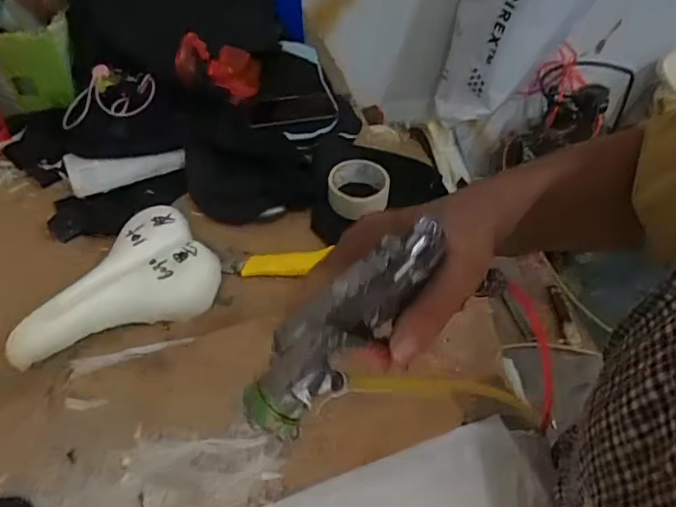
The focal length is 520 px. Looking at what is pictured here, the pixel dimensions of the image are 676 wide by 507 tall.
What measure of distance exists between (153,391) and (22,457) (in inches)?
5.57

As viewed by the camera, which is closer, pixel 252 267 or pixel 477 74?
pixel 252 267

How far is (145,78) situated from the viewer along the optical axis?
85.0 centimetres

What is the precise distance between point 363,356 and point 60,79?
2.655 feet

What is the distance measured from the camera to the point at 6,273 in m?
0.675

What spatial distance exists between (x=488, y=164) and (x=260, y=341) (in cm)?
142.9

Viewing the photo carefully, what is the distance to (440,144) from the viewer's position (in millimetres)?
1379

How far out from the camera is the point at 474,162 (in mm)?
1801

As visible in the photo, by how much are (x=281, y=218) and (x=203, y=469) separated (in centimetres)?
36.3

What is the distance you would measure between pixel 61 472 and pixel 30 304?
22.0 cm

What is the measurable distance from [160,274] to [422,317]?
44.3 centimetres

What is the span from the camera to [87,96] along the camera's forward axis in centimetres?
82.7

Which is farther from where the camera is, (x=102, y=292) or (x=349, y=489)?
(x=102, y=292)

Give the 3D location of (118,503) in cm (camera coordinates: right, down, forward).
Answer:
(-22.2, 25.3, 52.9)

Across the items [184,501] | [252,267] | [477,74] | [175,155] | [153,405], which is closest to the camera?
[184,501]

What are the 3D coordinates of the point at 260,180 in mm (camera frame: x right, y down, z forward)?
(-126, -118, 846)

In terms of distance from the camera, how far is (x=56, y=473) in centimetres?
54.4

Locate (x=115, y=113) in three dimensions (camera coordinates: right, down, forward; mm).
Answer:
(-369, -232, 865)

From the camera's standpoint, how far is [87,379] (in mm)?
614

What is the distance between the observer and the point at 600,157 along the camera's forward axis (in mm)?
356

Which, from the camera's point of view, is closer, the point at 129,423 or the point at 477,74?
the point at 129,423

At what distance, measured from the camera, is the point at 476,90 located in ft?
4.192

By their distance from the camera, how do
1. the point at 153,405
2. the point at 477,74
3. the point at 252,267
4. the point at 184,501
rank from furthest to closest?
1. the point at 477,74
2. the point at 252,267
3. the point at 153,405
4. the point at 184,501
